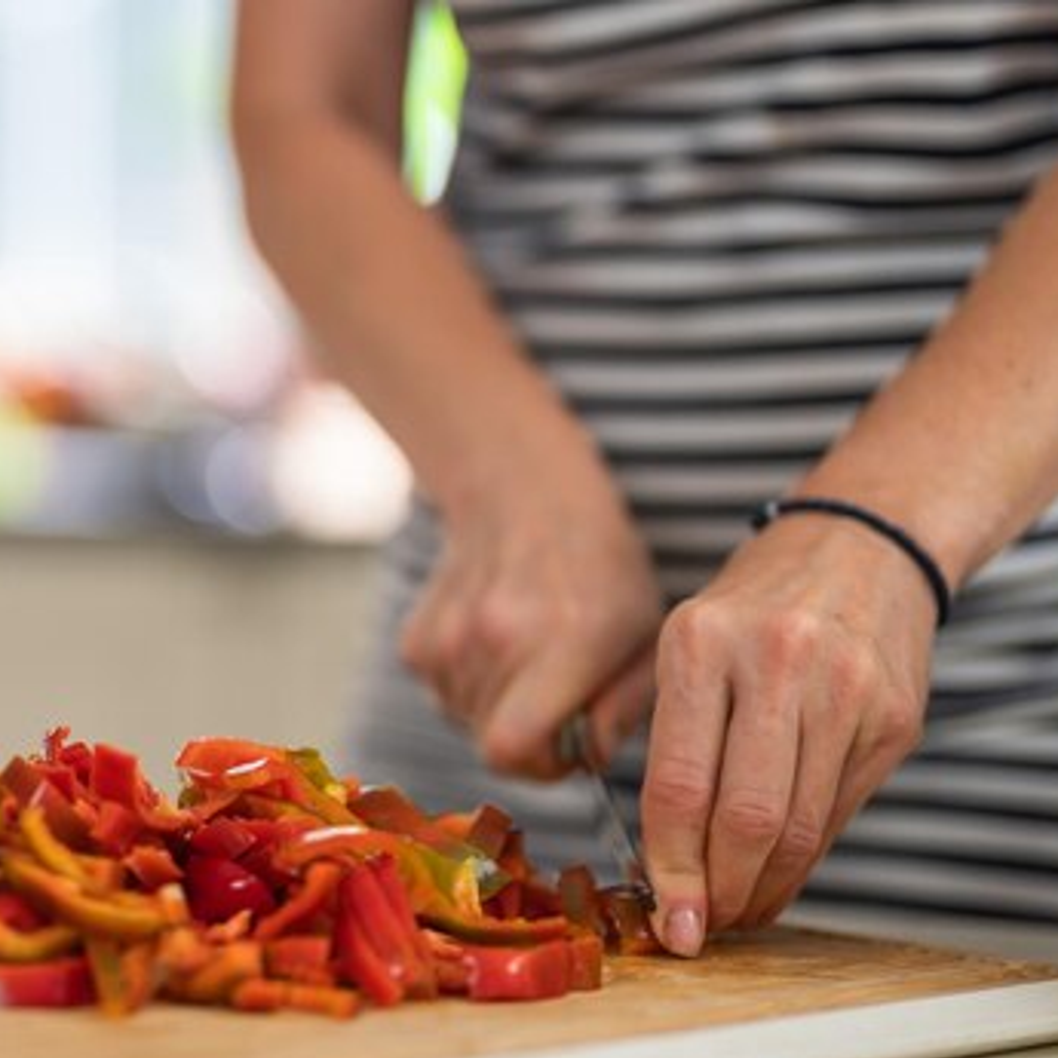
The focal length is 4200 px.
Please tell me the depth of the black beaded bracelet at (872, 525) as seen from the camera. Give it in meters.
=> Close to 1.361 m.
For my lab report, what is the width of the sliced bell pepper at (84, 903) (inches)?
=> 0.4 in
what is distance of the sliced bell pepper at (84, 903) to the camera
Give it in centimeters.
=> It's about 117.6 cm away.
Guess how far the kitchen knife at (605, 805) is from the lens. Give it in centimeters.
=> About 145.3 cm from the camera.
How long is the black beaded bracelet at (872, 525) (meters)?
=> around 0.067 m
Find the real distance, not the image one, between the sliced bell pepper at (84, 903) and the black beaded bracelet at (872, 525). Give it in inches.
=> About 13.0 in.
